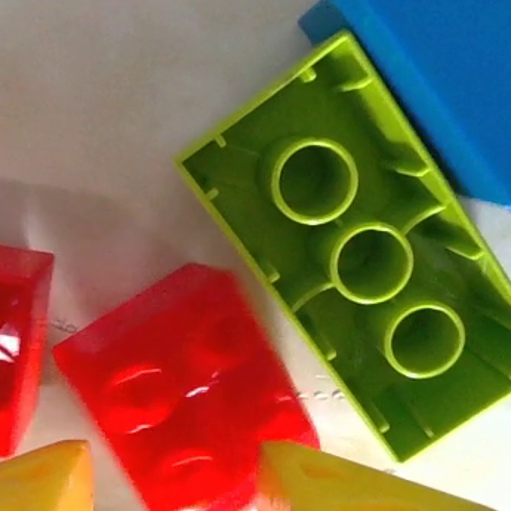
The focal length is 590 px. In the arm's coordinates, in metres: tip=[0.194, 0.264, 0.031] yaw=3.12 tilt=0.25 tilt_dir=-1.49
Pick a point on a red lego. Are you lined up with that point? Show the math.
Red lego: at (179, 376)
Spot straight below the gripper: (176, 437)
Gap right in the picture ≈ 0.001 m
Gap up in the picture ≈ 0.011 m
Picture right, in the arm's axes = (cos(yaw), sin(yaw)) = (cos(3.12), sin(3.12)) = (-1.000, 0.022)
Picture up, in the arm's axes = (-sin(yaw), cos(yaw)) = (-0.022, -1.000)
Move = gap right × picture right + gap up × picture up = 0.001 × (-1.000, 0.022) + 0.011 × (-0.022, -1.000) = (-0.001, -0.011) m
New position = tip + move = (0.194, 0.264) + (-0.001, -0.011) = (0.193, 0.253) m
Distance to move = √((-0.001)² + (-0.011)²) = 0.011 m
Lined up (within 0.02 m)? 0.011 < 0.02, so yes
